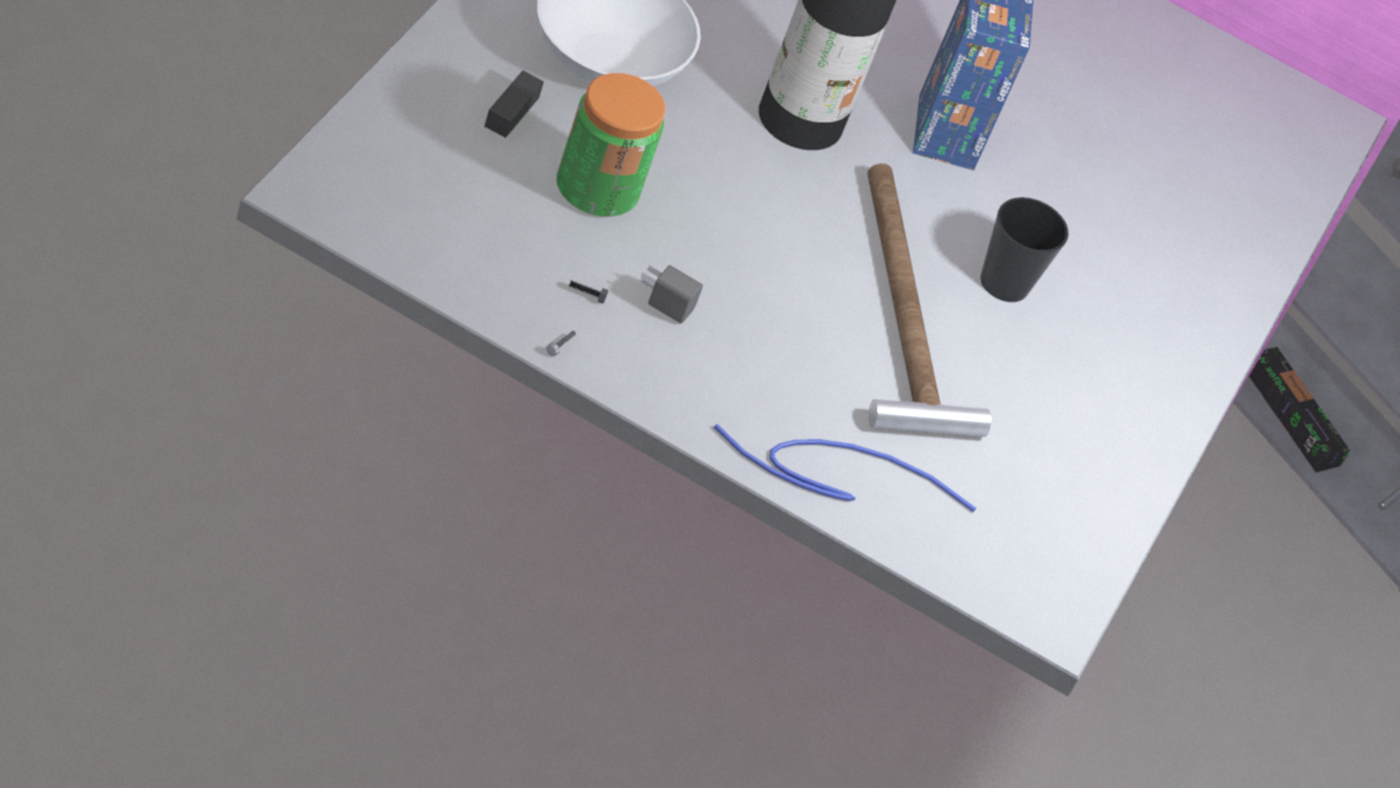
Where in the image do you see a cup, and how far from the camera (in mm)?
(1021, 247), 2972 mm

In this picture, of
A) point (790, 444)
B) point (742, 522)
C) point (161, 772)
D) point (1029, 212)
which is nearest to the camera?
point (790, 444)

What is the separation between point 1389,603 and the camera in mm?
4153

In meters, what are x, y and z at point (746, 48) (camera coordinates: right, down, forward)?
(0.047, -0.349, 3.184)

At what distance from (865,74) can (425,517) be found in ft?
3.369

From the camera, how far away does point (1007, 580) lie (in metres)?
2.809

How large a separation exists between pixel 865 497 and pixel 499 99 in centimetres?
53.7

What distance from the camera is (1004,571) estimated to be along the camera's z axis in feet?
9.235

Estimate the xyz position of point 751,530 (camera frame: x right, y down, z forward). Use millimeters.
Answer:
(65, 171, 3954)

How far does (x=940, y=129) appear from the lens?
311.6 cm

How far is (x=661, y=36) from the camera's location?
3136 millimetres

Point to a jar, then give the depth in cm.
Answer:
(611, 145), 289.8 cm

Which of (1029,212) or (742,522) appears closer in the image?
(1029,212)

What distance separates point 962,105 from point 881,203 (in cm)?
13.3

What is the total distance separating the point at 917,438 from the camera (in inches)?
113.91

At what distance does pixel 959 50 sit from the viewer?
3039mm

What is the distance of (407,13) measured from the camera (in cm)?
440.9

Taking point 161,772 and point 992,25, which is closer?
point 992,25

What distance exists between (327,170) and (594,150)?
24.9cm
